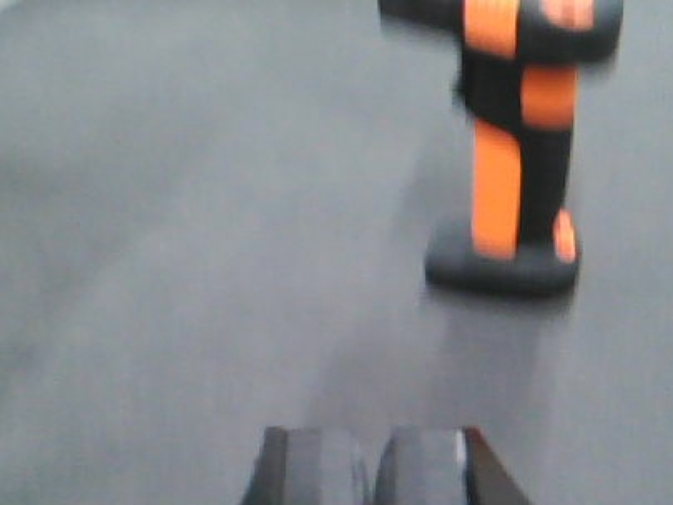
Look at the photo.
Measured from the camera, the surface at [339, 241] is 0.47 m away.
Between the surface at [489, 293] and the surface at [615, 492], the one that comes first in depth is the surface at [615, 492].
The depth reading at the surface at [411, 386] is 0.38 m.
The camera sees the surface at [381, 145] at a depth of 0.56 m.
